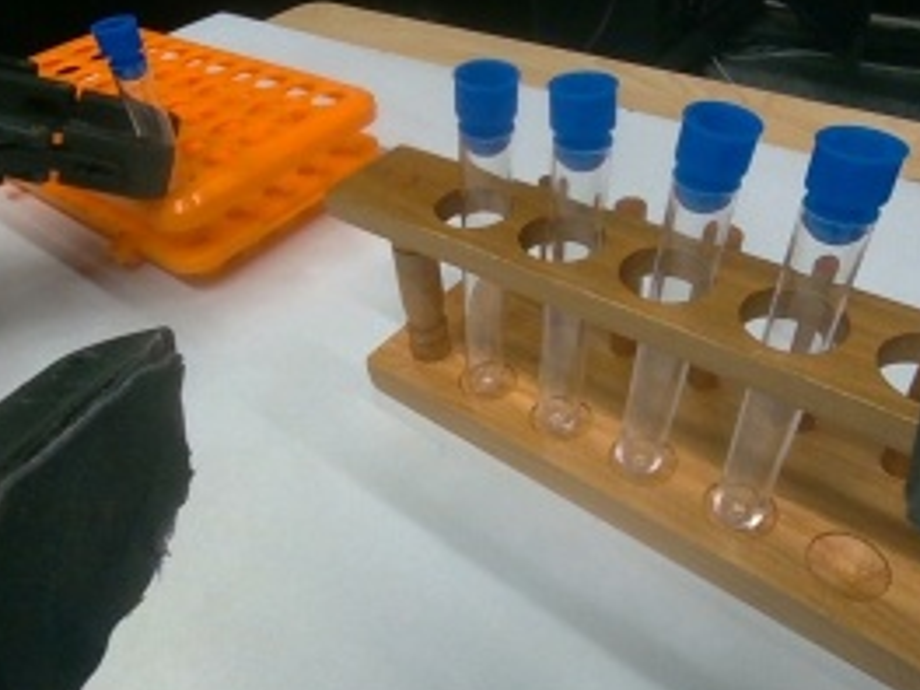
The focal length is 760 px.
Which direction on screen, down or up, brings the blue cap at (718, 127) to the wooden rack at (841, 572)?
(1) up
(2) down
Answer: 2
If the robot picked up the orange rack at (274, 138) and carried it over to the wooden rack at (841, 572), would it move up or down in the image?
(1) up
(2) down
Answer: 2
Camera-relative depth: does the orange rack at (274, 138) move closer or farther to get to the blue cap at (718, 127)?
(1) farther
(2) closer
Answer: 2
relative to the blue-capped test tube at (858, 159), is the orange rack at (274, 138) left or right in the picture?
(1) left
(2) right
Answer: 1
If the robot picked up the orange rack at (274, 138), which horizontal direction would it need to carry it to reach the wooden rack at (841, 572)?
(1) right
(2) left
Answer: 1
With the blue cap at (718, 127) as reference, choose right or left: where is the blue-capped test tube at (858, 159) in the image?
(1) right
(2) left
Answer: 1
